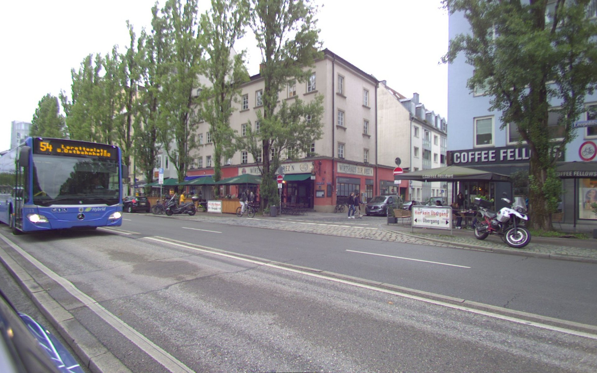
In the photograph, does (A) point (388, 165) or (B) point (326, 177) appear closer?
(B) point (326, 177)

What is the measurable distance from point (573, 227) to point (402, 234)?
32.0 feet

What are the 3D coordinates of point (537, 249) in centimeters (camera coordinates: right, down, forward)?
(665, 169, 847)

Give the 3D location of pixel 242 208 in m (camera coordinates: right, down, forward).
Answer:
(-3.34, 1.49, 20.36)

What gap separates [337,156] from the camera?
28396mm

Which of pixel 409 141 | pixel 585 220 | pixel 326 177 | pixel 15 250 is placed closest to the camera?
pixel 15 250

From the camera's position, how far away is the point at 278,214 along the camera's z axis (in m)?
25.4

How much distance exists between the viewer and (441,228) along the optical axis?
440 inches

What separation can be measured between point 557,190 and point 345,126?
1897cm

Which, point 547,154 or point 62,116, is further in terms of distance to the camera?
point 62,116

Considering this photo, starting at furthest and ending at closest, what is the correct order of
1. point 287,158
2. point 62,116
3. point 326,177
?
point 62,116 > point 287,158 > point 326,177

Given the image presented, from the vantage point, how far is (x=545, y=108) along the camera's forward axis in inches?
442

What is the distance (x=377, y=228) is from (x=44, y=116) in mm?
85552

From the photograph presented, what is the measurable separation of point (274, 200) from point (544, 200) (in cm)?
1563

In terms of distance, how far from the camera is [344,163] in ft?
94.6

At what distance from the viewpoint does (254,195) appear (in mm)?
37281

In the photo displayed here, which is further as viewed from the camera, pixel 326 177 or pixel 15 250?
pixel 326 177

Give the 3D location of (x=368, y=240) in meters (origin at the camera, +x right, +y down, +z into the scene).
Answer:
(2.57, 1.85, 10.70)

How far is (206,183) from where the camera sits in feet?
90.9

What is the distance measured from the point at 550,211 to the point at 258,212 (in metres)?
19.8

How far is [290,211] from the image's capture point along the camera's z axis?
28.0 meters

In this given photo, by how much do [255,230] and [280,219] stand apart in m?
6.68

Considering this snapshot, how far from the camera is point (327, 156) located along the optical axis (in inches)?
1062
